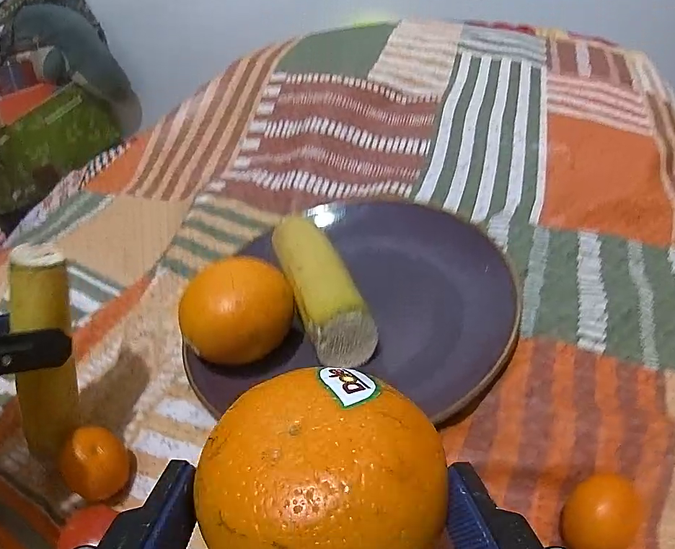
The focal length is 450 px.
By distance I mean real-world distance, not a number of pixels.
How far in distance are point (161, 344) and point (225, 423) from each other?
18.5 cm

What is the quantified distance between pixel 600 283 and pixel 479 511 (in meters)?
0.21

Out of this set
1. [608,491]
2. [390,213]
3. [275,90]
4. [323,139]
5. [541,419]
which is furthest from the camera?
[275,90]

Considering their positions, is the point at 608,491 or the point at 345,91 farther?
the point at 345,91

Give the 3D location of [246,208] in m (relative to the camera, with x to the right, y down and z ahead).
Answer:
(-0.078, -0.059, 0.383)

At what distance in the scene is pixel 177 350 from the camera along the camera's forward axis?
0.861 feet

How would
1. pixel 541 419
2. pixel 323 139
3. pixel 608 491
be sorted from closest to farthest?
pixel 608 491 < pixel 541 419 < pixel 323 139

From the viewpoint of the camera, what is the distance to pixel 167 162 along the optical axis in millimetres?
465

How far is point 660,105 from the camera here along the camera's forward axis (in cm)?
39.0

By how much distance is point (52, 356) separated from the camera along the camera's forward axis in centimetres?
17.3

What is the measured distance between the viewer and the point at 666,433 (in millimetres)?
149

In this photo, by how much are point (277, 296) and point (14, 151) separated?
4.531 ft

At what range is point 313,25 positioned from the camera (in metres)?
1.17

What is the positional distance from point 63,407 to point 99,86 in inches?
59.03

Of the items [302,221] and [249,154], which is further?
[249,154]

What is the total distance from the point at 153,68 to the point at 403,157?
4.358ft

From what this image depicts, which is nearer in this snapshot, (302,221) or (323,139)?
(302,221)

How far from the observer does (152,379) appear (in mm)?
247

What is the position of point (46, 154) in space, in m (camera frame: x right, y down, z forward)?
(-0.921, -0.436, 1.194)

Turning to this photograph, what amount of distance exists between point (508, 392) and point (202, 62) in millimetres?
1452

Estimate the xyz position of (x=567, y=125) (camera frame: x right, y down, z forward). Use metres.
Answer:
(0.219, -0.153, 0.375)

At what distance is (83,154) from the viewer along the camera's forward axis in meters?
1.34

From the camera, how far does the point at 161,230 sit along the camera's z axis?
398 millimetres
